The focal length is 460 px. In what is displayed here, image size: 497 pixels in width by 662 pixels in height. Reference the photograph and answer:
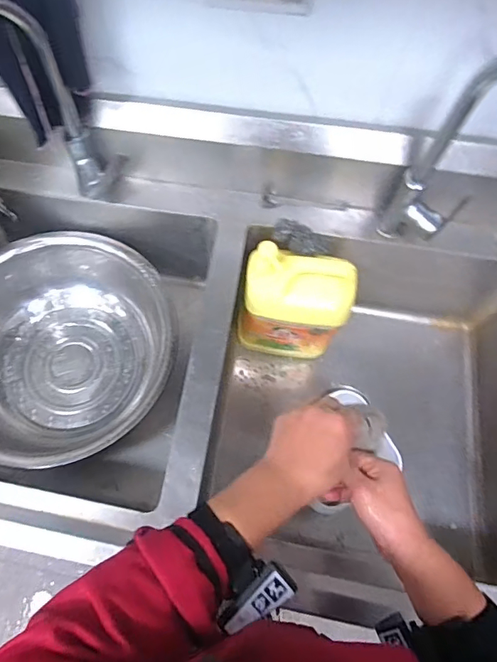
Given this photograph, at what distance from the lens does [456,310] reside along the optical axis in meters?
1.068

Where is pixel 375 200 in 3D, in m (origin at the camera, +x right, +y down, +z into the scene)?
(0.226, -0.240, 0.870)

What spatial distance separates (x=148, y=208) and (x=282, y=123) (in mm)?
294

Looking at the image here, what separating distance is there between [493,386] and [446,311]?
20.3cm

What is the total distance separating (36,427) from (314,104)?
79.7cm

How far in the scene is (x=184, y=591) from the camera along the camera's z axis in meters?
0.347

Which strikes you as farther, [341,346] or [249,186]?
[341,346]

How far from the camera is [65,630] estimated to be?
302 millimetres

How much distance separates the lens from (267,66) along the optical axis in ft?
2.251

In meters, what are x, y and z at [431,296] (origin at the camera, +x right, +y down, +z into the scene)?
(0.399, -0.078, 1.077)

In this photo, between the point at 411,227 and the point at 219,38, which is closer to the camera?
the point at 219,38

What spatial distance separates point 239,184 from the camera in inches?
35.20

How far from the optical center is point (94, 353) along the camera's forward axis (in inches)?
39.19

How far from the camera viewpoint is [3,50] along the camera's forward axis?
0.595m

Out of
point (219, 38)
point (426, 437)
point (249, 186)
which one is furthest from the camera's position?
point (426, 437)

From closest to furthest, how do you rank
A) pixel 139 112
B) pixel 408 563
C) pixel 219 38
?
pixel 408 563 → pixel 219 38 → pixel 139 112

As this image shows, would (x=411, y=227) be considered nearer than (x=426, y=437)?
Yes

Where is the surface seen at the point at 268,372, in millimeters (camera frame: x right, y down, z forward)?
(36, 90, 1014)

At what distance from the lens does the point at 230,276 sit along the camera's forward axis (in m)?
0.800

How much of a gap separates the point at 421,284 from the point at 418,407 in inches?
10.66

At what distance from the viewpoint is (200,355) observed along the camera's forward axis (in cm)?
73.2

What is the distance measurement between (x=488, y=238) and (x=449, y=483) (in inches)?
18.58

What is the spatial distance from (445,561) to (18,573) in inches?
50.92
